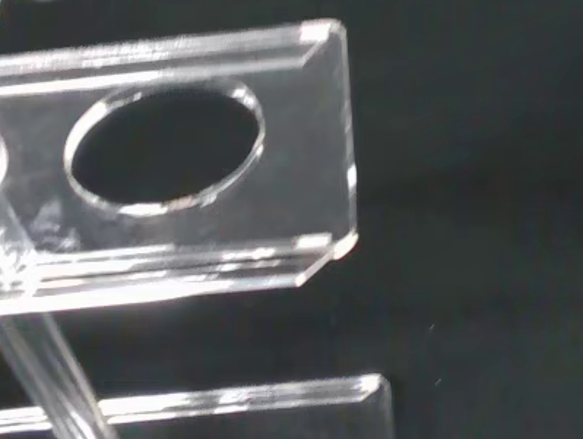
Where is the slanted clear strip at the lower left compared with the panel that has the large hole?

The slanted strip runs down below the left part of the panel with the hole.

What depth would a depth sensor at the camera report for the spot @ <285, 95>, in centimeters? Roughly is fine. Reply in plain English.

The spot @ <285, 95> sits 21 centimetres from the camera.

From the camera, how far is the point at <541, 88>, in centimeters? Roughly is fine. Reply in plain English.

The camera sees the point at <541, 88> at a depth of 48 centimetres.

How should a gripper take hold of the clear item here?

Gently, by its solid edges

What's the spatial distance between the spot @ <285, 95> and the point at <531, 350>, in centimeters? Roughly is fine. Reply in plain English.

The actual distance between the spot @ <285, 95> and the point at <531, 350> is close to 21 centimetres.

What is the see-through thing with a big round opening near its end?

a clear plastic rack or holder

